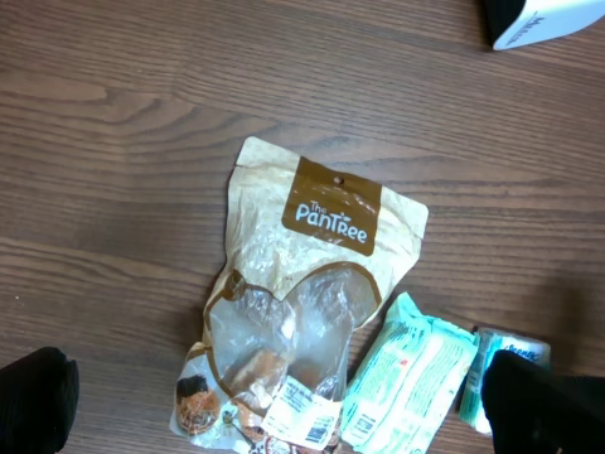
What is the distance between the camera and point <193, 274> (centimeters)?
30.6 cm or so.
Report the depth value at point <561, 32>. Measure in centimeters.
34.2 cm, roughly.
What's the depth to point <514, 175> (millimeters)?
Roughly 350 mm from the viewpoint.
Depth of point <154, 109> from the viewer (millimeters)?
It's 300 mm away.
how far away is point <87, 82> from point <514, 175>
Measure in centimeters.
About 34.5 cm, straight-line.
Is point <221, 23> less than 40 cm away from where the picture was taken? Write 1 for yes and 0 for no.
1
